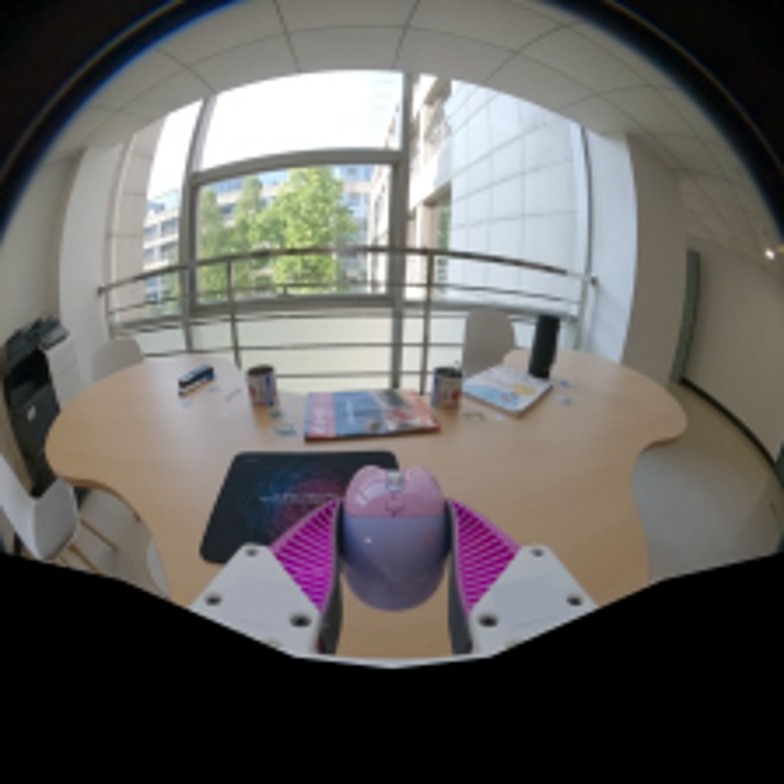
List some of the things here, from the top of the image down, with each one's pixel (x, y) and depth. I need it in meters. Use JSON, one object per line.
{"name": "white chair", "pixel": [488, 337], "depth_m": 1.666}
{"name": "black cylindrical bottle", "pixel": [544, 337], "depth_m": 0.880}
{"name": "mug", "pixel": [260, 383], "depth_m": 0.663}
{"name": "magazine", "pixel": [512, 390], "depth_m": 0.814}
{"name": "magazine", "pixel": [362, 411], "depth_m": 0.683}
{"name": "black mouse pad", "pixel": [264, 495], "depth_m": 0.428}

